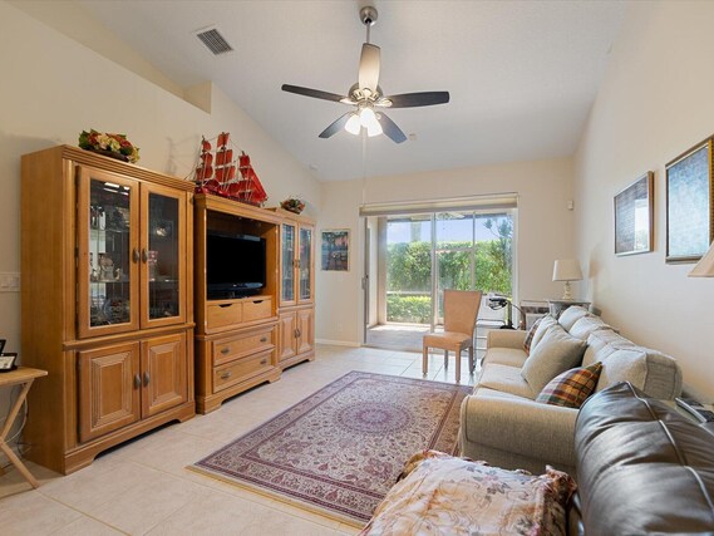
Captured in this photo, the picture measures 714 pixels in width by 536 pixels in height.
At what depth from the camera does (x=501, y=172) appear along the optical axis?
182 inches

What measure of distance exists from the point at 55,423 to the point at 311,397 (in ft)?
5.97

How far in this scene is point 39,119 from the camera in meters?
2.44

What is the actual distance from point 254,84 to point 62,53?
1599mm

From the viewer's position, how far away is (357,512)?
174 cm

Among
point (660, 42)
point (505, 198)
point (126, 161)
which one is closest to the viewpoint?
point (660, 42)

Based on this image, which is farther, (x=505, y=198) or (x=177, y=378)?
(x=505, y=198)

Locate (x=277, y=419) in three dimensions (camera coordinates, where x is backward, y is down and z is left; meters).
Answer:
(-2.79, 1.25, 0.64)

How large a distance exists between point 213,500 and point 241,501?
152 mm

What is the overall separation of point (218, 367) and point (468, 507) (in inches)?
107

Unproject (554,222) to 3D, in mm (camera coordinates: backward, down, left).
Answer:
(-4386, -610, -2659)

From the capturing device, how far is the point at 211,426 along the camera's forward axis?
2.73 meters

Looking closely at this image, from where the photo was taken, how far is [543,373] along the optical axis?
78.8 inches

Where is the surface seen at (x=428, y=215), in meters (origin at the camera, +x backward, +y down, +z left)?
(-5.87, -0.93, -1.28)

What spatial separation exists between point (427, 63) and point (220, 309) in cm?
301

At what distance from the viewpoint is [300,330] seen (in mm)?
4401

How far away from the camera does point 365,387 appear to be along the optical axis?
3.52 metres

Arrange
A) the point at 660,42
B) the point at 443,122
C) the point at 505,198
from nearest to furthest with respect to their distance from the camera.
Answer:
1. the point at 660,42
2. the point at 443,122
3. the point at 505,198

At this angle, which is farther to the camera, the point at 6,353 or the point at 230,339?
the point at 230,339

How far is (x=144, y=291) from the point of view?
2.57 meters

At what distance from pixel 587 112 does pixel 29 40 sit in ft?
16.0

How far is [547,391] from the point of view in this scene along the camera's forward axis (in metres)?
1.68
